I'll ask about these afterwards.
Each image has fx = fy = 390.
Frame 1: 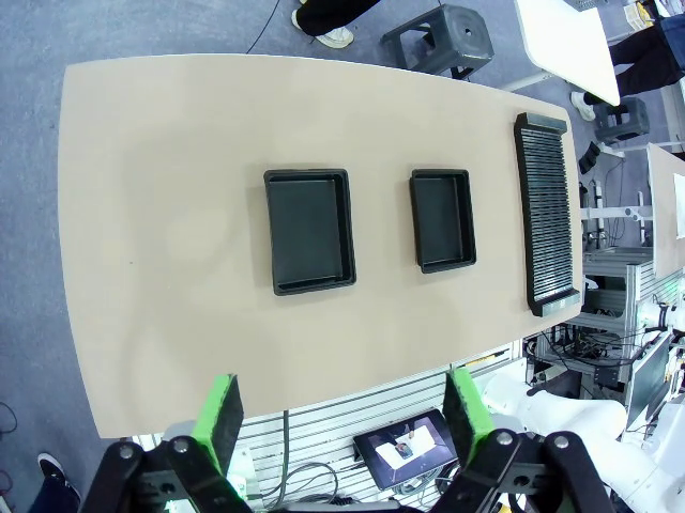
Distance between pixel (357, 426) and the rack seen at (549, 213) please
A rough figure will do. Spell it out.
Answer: Six hundred eighty-eight millimetres
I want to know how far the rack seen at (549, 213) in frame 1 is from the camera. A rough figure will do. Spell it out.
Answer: Eight hundred fifty-two millimetres
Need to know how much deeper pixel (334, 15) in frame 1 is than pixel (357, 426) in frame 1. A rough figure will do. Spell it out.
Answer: Four hundred thirty-two millimetres
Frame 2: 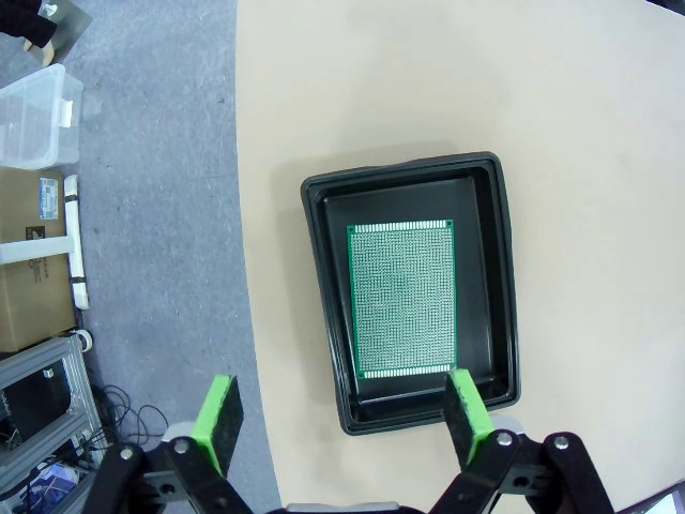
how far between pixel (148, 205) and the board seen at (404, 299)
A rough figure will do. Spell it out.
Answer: One thousand one hundred forty-three millimetres
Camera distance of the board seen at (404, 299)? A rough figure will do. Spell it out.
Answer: Two hundred eighty-seven millimetres
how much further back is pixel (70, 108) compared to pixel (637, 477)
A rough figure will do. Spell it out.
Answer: Seven hundred fifty-two millimetres
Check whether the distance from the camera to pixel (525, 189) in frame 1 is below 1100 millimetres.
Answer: Yep
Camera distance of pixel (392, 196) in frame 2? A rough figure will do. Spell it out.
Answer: Two hundred seventy-eight millimetres
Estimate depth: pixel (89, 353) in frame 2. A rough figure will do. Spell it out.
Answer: One thousand two hundred forty-seven millimetres
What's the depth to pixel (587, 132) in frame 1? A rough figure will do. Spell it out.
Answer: Two thousand four hundred twenty-three millimetres
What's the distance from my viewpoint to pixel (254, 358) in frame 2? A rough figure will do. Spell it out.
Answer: One thousand two hundred fifteen millimetres
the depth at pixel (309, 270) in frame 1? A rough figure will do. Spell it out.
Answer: Six hundred twenty-six millimetres
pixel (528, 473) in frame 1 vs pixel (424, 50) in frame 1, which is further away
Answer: Pixel (424, 50) in frame 1
